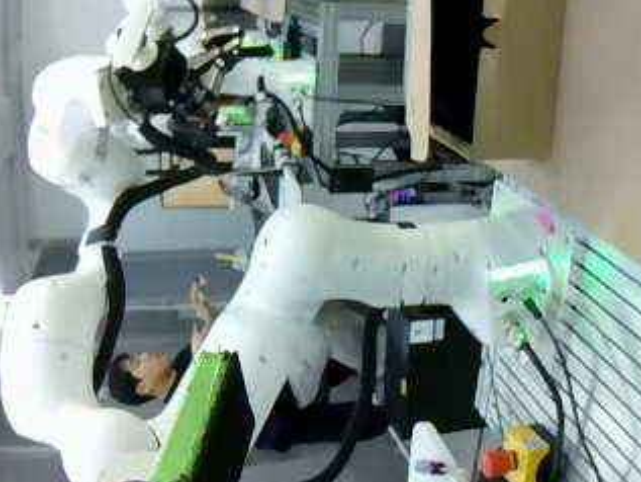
The distance from the camera to pixel x=298, y=124 is 2551 millimeters.
The distance from the camera to pixel x=354, y=246 is 909 millimeters.
The distance from the camera to pixel x=118, y=197 is 996 millimeters.
The distance from the camera to pixel x=304, y=323 is 924 millimeters.
The distance from the camera to pixel x=579, y=158 is 635 millimeters.
